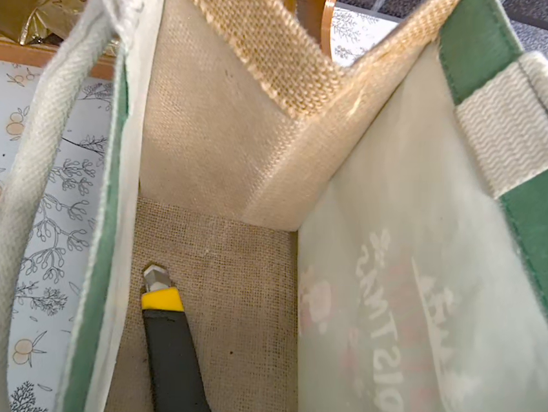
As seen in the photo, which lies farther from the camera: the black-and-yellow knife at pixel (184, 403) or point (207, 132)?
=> black-and-yellow knife at pixel (184, 403)
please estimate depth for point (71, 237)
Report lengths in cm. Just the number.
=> 31.3
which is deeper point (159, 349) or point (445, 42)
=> point (159, 349)
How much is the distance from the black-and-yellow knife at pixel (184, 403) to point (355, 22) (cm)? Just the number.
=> 44.1
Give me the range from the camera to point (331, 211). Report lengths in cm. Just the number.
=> 27.5
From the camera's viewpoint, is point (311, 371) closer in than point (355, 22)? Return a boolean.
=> True
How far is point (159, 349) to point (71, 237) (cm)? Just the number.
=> 10.4
